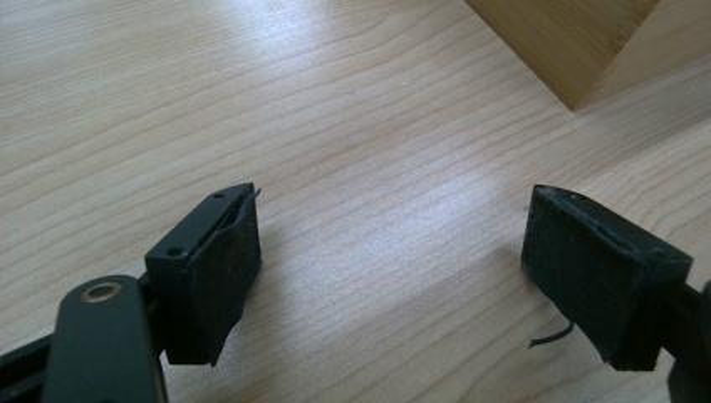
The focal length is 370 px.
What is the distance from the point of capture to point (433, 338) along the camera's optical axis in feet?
0.317

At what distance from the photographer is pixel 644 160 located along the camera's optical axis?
12.1 cm

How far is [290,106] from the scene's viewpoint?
132 mm

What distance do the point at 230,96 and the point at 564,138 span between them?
119mm

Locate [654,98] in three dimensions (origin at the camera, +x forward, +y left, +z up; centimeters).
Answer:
(13.2, -10.9, 3.8)

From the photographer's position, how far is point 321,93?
13.4 cm

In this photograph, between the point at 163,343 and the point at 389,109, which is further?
the point at 389,109

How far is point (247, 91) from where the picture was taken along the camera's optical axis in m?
0.135

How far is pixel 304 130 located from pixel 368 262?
5.2 cm

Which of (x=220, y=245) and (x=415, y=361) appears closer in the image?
(x=220, y=245)

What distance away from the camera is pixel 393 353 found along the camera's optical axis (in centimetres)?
9.5

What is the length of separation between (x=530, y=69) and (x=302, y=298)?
119 mm

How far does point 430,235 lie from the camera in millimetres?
110

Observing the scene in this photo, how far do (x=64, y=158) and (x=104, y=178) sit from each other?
1.8cm

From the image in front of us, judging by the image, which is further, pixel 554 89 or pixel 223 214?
pixel 554 89

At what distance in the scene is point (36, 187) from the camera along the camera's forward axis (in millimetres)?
117

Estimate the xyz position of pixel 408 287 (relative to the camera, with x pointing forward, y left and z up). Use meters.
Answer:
(0.103, -0.015, -0.024)

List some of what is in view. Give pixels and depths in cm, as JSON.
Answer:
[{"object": "box", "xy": [579, 42], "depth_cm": 11.8}]
